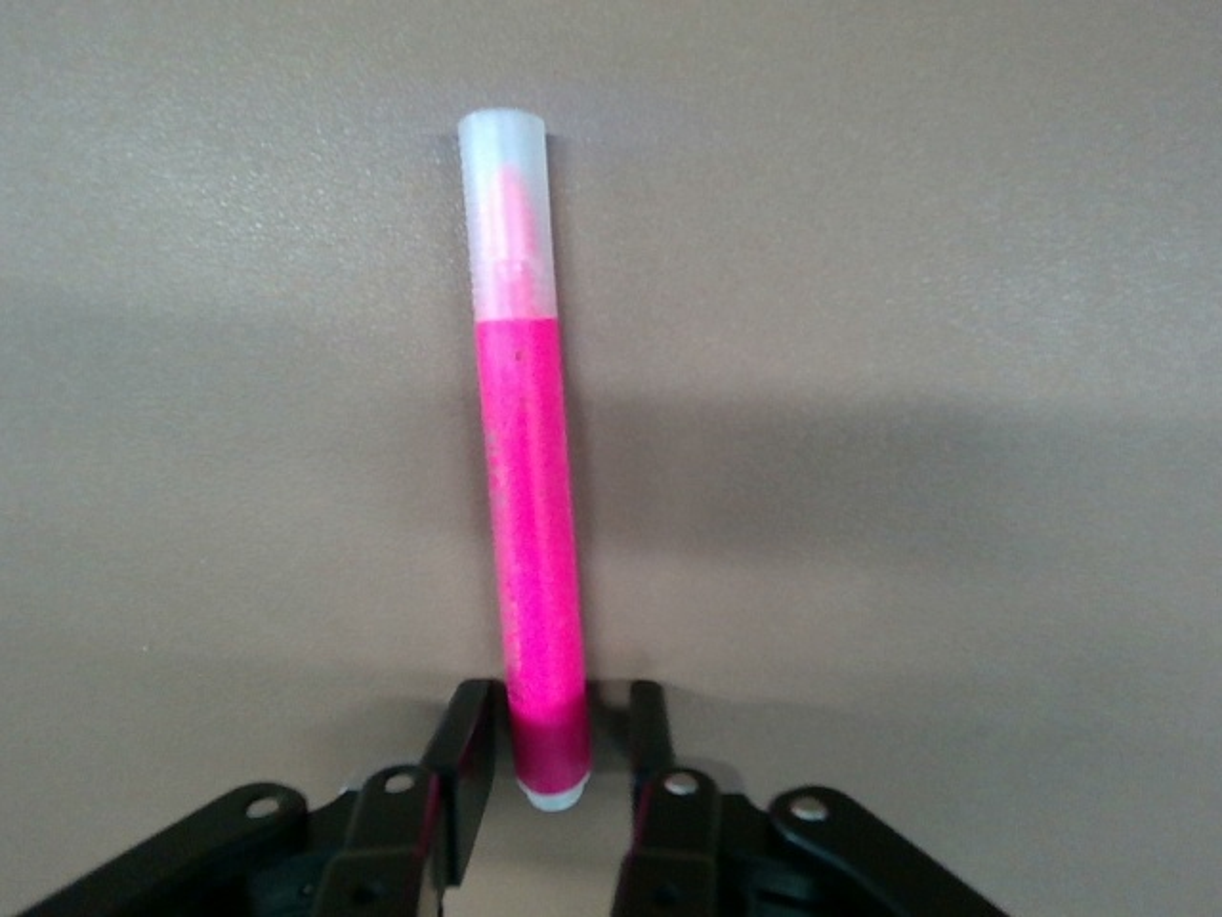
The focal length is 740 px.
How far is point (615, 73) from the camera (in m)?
0.137
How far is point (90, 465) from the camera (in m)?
0.147
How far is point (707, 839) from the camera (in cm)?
10.5
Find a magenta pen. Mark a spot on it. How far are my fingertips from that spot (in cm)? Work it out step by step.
Where the fingertips would meet: at (567, 730), depth ≈ 16.4 cm
Magenta pen: at (503, 142), depth ≈ 12.8 cm
Ahead = object depth - fingertip depth = 12.8 - 16.4 = -3.6 cm
Right of the fingertips ≈ -0.9 cm
Down from the fingertips ≈ -11.5 cm
Straight-line distance = √(ahead² + right² + down²) = √((-3.6)² + (-0.9)² + (-11.5)²) = 12.1 cm
